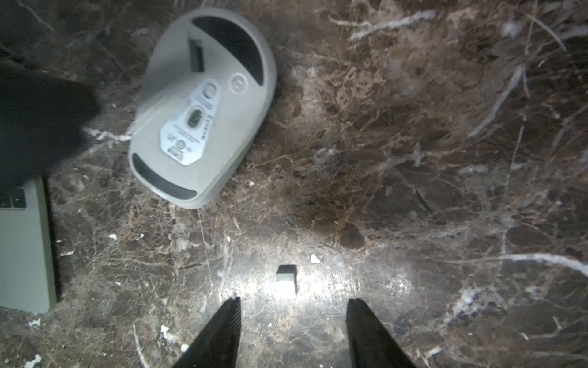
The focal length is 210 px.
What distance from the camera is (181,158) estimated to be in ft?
0.350

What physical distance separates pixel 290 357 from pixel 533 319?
157 millimetres

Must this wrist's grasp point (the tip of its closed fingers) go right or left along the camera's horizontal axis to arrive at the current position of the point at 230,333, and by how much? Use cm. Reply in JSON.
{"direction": "left", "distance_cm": 2.4}

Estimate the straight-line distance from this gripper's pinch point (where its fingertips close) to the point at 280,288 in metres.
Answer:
0.062

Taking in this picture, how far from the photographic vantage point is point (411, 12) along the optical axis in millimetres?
122

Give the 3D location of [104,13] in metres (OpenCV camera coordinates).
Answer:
(-0.148, -0.130, 0.163)

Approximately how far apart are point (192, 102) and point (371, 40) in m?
0.112

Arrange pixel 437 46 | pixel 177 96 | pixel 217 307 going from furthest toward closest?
pixel 217 307 → pixel 437 46 → pixel 177 96

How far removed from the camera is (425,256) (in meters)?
0.132

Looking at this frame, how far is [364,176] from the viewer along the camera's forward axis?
135 millimetres

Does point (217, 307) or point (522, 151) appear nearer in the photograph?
point (522, 151)

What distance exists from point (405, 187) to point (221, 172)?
112mm

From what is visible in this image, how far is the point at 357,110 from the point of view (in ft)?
0.435

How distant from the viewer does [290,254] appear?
0.492ft

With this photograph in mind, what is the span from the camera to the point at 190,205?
0.381 ft

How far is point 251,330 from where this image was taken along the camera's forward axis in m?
0.162

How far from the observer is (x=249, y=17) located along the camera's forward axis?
141mm

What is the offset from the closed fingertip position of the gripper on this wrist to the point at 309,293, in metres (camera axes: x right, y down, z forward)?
(0.013, 0.020, 0.054)

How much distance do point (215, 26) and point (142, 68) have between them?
10.8 centimetres

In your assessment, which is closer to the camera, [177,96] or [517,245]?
[177,96]

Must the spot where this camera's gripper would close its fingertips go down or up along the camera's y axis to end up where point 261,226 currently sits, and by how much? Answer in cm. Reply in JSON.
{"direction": "up", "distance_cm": 2.5}

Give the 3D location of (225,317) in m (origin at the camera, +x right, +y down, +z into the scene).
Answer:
(-0.024, 0.045, 0.077)

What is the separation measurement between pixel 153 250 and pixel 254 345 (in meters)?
0.111

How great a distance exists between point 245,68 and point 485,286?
0.181m

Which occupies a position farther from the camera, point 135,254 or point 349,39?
point 135,254

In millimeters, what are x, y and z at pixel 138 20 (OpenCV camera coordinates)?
(-117, -121, 158)

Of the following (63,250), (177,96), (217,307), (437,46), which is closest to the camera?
(177,96)
